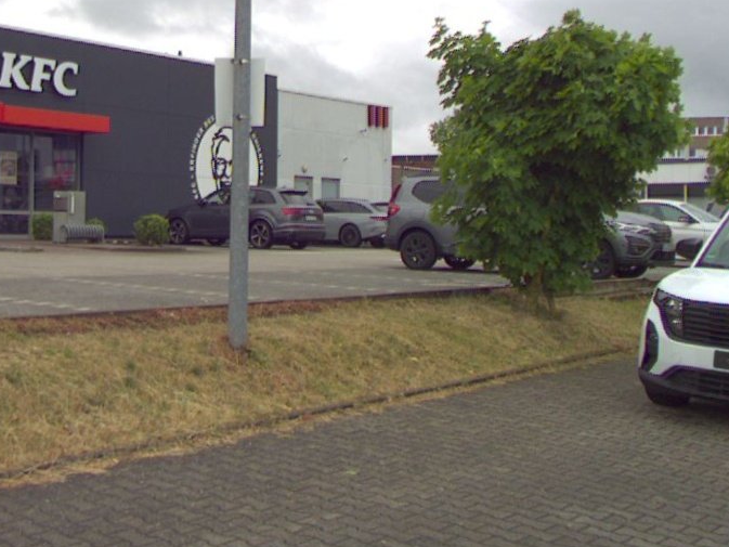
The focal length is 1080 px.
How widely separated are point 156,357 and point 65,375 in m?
0.98

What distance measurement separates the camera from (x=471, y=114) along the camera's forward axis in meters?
11.9

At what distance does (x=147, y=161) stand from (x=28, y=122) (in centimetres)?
493

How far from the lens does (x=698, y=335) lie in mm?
8297

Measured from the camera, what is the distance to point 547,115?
1131cm

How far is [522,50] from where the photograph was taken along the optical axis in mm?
12075

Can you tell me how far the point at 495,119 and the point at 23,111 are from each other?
726 inches

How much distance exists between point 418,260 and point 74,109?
43.1 feet

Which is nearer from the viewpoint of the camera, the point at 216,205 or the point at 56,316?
the point at 56,316

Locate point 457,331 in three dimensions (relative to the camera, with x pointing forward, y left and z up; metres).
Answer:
(10.70, -0.81, -0.52)

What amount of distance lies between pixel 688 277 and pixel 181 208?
77.5ft

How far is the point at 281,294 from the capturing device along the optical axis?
1110 centimetres

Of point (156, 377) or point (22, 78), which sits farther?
point (22, 78)

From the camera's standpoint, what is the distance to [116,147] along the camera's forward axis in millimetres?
31140

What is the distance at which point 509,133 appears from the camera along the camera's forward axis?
11.7 meters

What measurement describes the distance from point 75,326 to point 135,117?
2530 centimetres

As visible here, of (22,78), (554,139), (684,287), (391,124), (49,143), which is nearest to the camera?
(684,287)

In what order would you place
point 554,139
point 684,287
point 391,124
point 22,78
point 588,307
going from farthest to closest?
point 391,124 → point 22,78 → point 588,307 → point 554,139 → point 684,287

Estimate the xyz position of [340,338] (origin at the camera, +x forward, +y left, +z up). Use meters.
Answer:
(9.28, 0.22, -0.52)

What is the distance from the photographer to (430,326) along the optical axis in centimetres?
1052

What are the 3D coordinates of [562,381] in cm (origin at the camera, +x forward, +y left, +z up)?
(980, -158, -85)

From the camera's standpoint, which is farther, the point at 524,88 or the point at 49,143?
the point at 49,143

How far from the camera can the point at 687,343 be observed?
847cm
